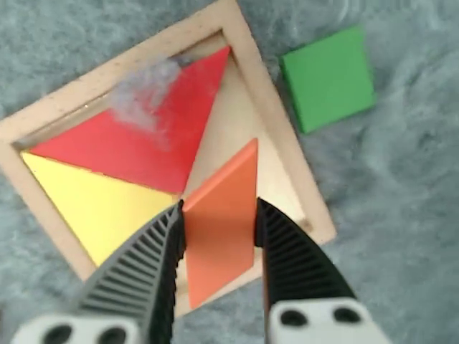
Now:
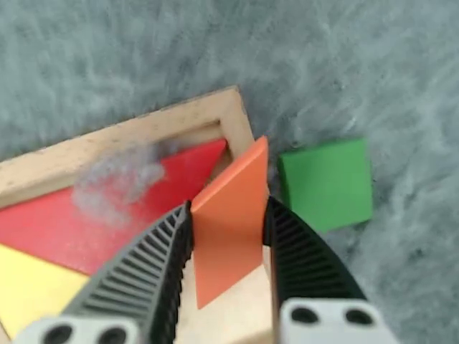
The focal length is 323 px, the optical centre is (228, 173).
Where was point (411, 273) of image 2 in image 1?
[423, 155]
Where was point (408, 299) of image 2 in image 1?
[423, 181]
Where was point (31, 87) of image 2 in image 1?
[64, 27]
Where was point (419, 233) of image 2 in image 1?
[427, 114]
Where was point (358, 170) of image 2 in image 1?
[358, 59]
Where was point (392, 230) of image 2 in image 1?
[399, 114]
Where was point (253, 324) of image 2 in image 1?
hidden
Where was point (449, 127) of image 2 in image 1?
[443, 4]
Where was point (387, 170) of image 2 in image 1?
[387, 56]
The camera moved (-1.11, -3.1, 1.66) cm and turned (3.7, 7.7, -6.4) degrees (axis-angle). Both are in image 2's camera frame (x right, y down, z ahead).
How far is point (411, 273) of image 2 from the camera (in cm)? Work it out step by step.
In image 1: (423, 155)
Lens distortion: small
With the camera's turn undone = (423, 155) rotated by (-3.7, -7.7, 6.4) degrees = (368, 194)
Shift in y = 194 - 273 = -79 px
Pixels from centre = 194 - 173 = 21 px
Depth = (focal length · move down - pixels from centre · move ahead) / shift = (323 · (-3.1) - 21 · 1.66) / (-79) = (-1001.3 - 34.86) / (-79) = -1036.16 / (-79) = 13.1 cm
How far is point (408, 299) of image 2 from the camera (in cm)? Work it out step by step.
In image 1: (423, 181)
Lens distortion: small
With the camera's turn undone = (423, 181) rotated by (-3.7, -7.7, 6.4) degrees = (366, 219)
Shift in y = 219 - 299 = -80 px
Pixels from centre = 219 - 173 = 46 px
Depth = (focal length · move down - pixels from centre · move ahead) / shift = (323 · (-3.1) - 46 · 1.66) / (-80) = (-1001.3 - 76.36) / (-80) = -1077.66 / (-80) = 13.5 cm
